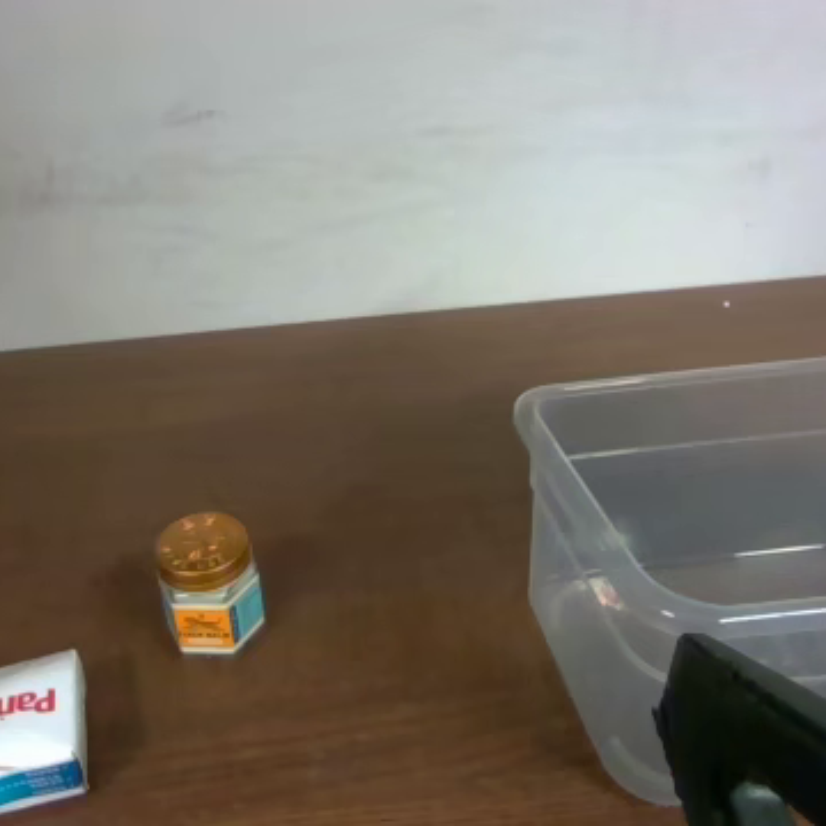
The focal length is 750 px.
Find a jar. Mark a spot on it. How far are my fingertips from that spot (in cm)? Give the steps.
Where the fingertips would meet: pixel (303, 678), depth ≈ 9.5 cm
Jar: pixel (203, 547), depth ≈ 29.9 cm
Ahead = object depth − fingertip depth = 29.9 − 9.5 = 20.4 cm
Right of the fingertips ≈ -4.2 cm
Down from the fingertips ≈ 1.9 cm
Total distance = √(ahead² + right² + down²) = √(20.4² + (-4.2)² + 1.9²) = 20.9 cm
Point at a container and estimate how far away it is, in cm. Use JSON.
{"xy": [783, 503], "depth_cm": 32.4}
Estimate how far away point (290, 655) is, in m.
0.32
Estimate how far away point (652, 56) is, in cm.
54.8
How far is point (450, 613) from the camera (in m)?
0.33
